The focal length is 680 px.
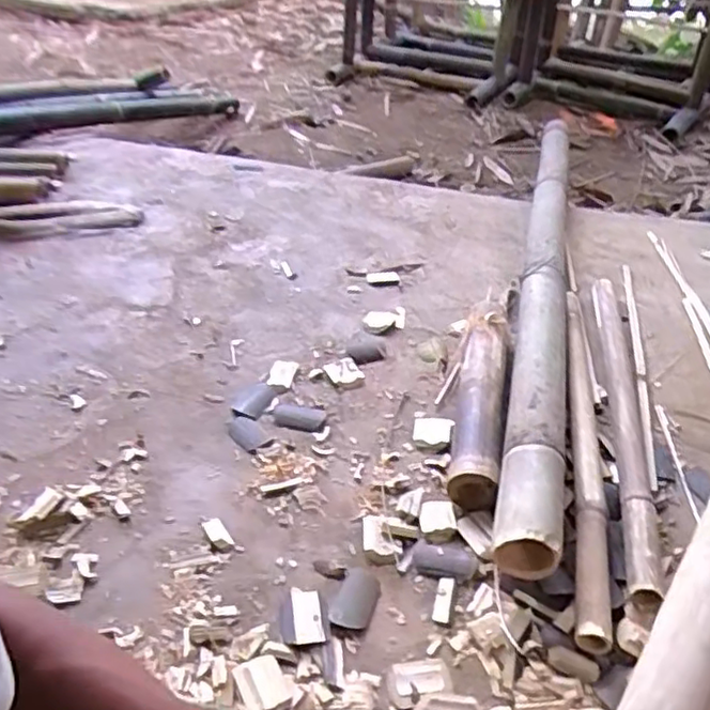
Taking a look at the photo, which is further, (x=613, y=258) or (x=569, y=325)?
(x=613, y=258)

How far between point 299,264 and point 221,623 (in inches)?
28.63

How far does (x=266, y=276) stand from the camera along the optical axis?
1.221 m

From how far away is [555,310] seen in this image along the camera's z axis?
3.363ft

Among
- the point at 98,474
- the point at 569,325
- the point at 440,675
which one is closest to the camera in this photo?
the point at 440,675

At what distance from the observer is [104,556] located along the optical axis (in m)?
0.735

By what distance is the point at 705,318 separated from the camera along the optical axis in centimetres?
113.1

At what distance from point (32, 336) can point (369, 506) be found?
0.609 meters

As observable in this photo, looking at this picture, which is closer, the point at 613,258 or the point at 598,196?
the point at 613,258

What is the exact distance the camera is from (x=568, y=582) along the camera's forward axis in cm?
71.2

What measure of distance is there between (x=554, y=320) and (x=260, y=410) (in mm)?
450

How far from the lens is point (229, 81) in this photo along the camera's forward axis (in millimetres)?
2564

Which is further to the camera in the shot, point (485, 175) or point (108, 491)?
point (485, 175)

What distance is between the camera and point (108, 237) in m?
1.284

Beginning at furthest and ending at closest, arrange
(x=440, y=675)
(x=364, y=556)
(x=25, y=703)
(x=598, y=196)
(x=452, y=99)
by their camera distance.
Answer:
(x=452, y=99) → (x=598, y=196) → (x=364, y=556) → (x=440, y=675) → (x=25, y=703)

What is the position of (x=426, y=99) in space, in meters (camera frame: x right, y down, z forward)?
(0.266, -0.955, 2.543)

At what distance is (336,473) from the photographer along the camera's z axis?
0.842 metres

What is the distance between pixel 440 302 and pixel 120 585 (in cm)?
70.1

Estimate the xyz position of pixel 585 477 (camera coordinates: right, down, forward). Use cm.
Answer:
(26.9, 14.3, 79.2)

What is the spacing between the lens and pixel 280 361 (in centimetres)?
100.7

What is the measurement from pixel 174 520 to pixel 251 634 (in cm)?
17.6

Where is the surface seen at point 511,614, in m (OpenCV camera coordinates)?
(0.158, 0.262, 0.685)

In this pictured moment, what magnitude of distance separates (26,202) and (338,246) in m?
0.639
